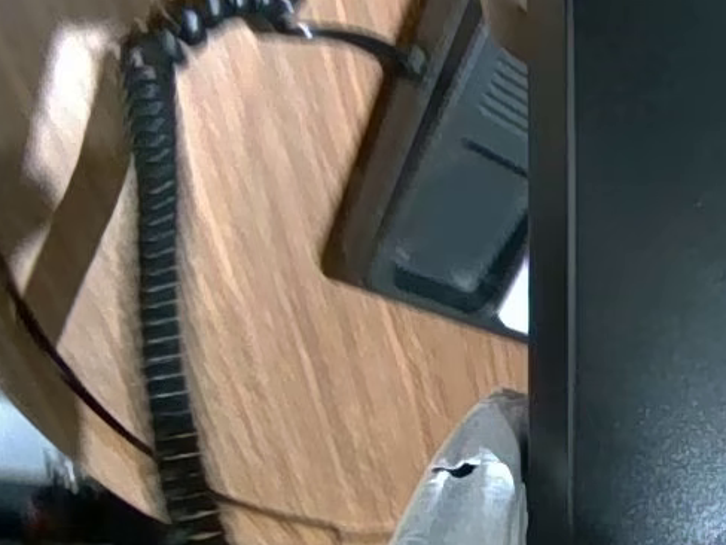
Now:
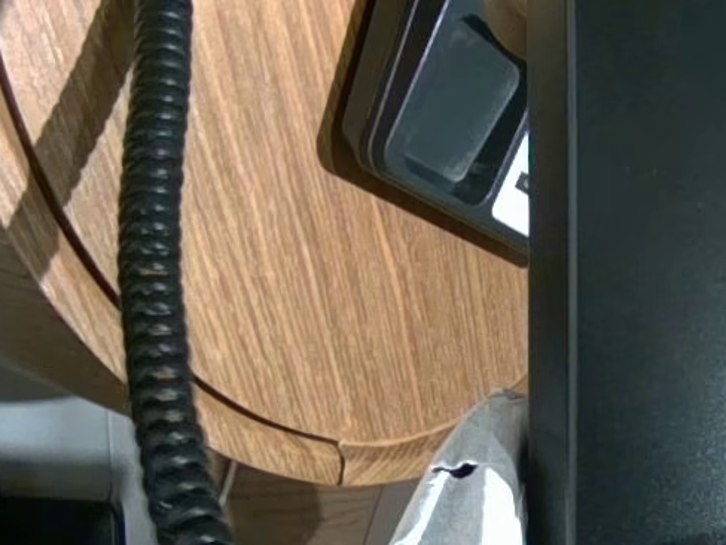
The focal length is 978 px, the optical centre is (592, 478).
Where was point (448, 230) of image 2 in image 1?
[467, 326]
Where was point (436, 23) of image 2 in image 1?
[438, 135]
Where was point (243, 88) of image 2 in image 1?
[237, 213]
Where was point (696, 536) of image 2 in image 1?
moved
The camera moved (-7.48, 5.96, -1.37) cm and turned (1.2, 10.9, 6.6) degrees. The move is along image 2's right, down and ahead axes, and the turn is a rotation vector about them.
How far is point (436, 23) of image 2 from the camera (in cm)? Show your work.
Same point in image 1: (438, 135)
Lens distortion: small
Without the rotation = (438, 135) rotated by (-1.2, -10.9, -6.6) degrees = (201, 172)
Disparity in x = 201 - 436 = -235 px
Pixels from centre = 201 - 592 = -391 px
Depth = (focal length * move right - pixels from centre * move ahead) / disparity = (978 * (-7.48) - (-391) * (-1.37)) / (-235) = (-7315.44 - 535.67) / (-235) = -7851.11 / (-235) = 33.4 cm
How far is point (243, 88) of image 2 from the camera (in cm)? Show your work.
Same point in image 1: (237, 213)
Lens distortion: small
Without the rotation = (237, 213) rotated by (-1.2, -10.9, -6.6) degrees = (-20, 268)
Disparity in x = -20 - 243 = -263 px
Pixels from centre = -20 - 592 = -612 px
Depth = (focal length * move right - pixels from centre * move ahead) / disparity = (978 * (-7.48) - (-612) * (-1.37)) / (-263) = (-7315.44 - 838.44) / (-263) = -8153.88 / (-263) = 31.0 cm
